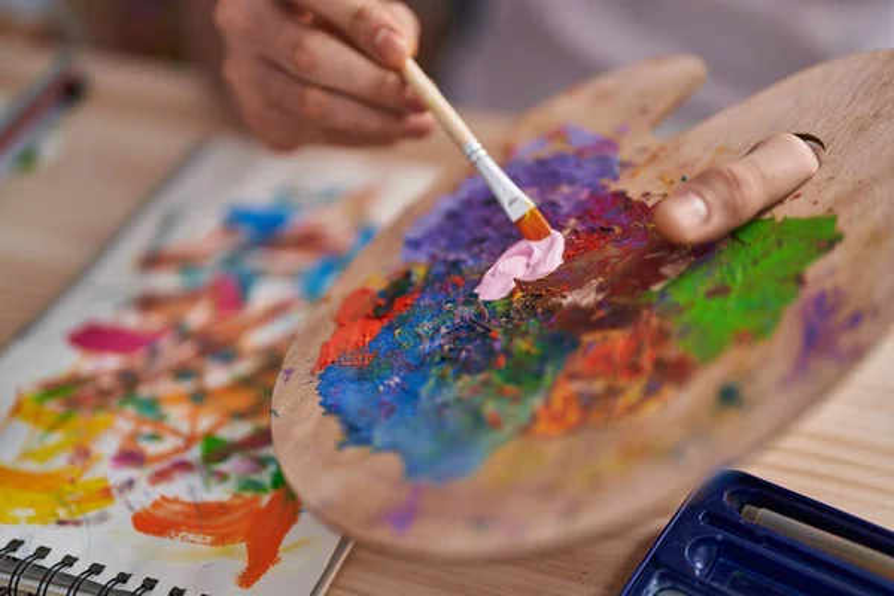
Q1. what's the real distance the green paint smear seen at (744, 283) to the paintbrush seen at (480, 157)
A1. 11.2 centimetres

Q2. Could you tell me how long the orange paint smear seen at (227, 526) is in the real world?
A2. 5.1 centimetres

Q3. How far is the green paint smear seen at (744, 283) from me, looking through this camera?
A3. 34.7 centimetres

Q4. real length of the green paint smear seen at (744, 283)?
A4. 5.3 centimetres

